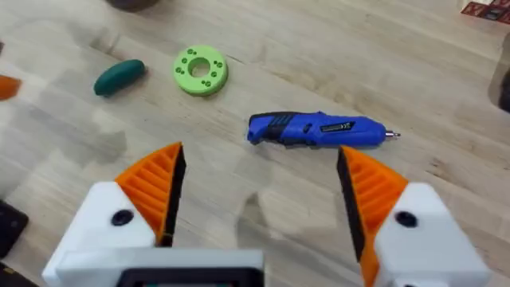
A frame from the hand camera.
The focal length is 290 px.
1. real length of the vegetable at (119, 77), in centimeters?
9.2 cm.
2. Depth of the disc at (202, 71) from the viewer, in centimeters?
49.9 cm.
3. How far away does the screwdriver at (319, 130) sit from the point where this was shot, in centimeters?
42.2 cm.
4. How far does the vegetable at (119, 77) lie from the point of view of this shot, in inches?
18.8 in.
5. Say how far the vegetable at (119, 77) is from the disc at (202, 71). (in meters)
0.133 m.
